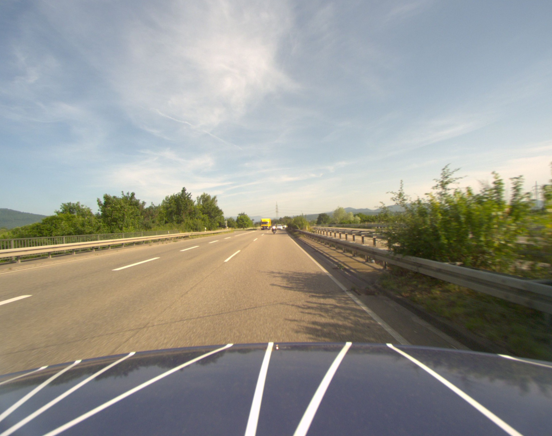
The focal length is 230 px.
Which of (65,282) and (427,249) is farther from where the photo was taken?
(65,282)

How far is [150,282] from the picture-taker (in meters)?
6.80

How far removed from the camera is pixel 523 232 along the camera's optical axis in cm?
342

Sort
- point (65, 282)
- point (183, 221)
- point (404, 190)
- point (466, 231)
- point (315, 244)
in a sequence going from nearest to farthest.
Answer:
point (466, 231)
point (404, 190)
point (65, 282)
point (315, 244)
point (183, 221)

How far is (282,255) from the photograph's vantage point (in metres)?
12.0

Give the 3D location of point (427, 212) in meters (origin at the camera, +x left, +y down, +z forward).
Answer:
(-3.24, -0.11, 5.06)

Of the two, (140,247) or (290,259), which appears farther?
(140,247)

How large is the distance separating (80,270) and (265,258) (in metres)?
7.56

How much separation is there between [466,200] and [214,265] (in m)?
8.23

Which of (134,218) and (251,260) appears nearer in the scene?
(251,260)

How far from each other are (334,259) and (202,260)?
6036mm

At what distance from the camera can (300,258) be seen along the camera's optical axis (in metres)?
10.7

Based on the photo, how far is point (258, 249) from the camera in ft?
48.8

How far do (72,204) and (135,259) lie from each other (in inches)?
1984

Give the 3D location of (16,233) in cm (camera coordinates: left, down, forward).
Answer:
(6123, 369, 5262)

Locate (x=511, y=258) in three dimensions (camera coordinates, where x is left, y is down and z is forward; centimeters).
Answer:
(-332, 59, 332)

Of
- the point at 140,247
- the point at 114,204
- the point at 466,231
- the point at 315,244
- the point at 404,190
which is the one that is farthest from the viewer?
the point at 114,204

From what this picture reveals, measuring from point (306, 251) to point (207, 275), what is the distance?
268 inches

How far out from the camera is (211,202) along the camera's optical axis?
52.3 meters

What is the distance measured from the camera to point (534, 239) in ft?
10.8

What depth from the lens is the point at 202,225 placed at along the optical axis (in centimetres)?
4208

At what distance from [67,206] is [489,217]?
62.2 meters

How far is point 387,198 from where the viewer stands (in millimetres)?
5730
